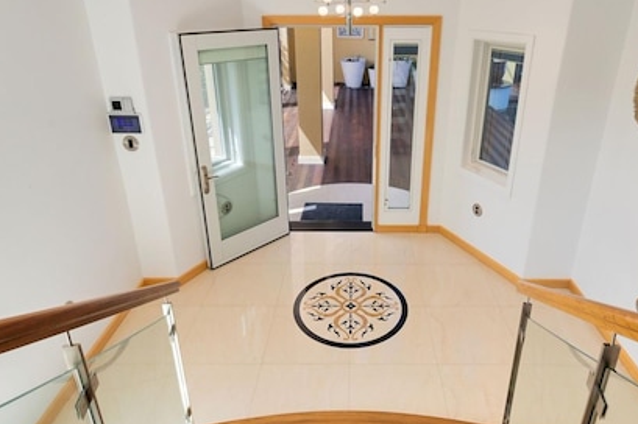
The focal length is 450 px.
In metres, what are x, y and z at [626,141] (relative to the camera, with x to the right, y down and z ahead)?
(2.21, -0.51, 3.05)

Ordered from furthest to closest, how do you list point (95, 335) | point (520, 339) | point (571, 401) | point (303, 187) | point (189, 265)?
point (303, 187) → point (189, 265) → point (95, 335) → point (520, 339) → point (571, 401)

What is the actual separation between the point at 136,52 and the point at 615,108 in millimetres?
3540

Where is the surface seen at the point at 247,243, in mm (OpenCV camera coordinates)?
(-705, 303, 4689)

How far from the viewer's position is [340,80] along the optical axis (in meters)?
12.9

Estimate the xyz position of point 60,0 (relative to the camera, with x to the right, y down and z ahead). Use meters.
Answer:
(-1.64, -1.36, 2.93)

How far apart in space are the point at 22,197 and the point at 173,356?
1.28m

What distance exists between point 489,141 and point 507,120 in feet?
1.13

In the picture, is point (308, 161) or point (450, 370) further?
point (308, 161)

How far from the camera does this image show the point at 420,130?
438cm

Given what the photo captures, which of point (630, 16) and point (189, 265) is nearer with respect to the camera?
point (630, 16)

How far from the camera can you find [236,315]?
387 cm

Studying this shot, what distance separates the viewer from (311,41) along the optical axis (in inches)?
250

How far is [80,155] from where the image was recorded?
3.23m

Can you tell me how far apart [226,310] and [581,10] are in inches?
139

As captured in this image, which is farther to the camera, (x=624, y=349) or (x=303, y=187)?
(x=303, y=187)

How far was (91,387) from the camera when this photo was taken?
165 cm

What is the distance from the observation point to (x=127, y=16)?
318cm

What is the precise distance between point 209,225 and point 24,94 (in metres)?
1.90

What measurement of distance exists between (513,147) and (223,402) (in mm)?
2924

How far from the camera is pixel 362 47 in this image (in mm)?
12631

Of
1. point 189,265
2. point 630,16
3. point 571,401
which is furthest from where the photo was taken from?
point 189,265

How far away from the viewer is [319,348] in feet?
11.4
